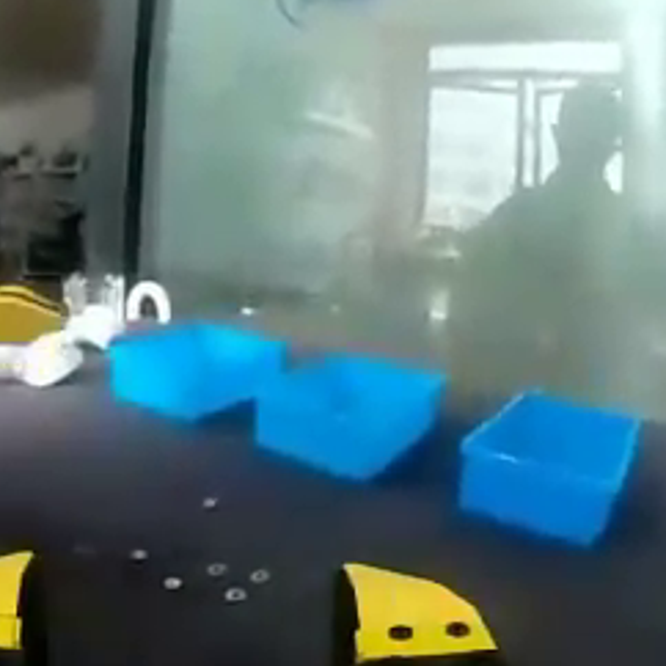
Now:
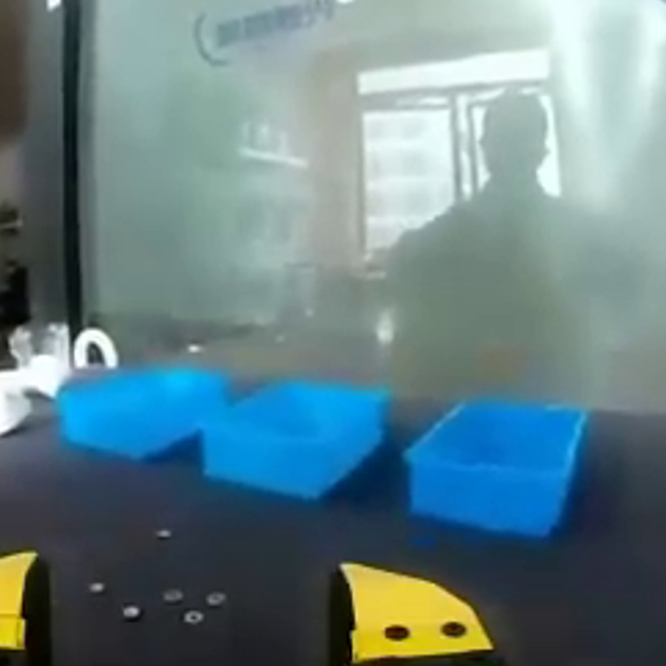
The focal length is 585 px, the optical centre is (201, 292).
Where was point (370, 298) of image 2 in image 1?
[426, 277]
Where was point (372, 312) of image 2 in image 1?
[427, 291]
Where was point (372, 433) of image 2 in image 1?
[424, 418]
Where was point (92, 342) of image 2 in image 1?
[147, 295]
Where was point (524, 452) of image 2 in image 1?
[578, 456]
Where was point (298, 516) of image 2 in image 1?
[345, 497]
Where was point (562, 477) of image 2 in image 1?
[613, 486]
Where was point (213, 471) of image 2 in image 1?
[265, 441]
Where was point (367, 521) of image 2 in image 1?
[412, 510]
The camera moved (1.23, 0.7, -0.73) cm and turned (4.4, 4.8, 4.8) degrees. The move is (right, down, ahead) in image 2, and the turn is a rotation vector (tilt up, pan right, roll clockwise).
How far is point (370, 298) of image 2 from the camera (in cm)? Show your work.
Same point in image 1: (426, 277)
Lens distortion: too large to triangulate
Estimated depth ≈ 73.3 cm
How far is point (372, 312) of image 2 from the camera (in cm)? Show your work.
Same point in image 1: (427, 291)
Lens distortion: too large to triangulate
Estimated depth ≈ 73.2 cm
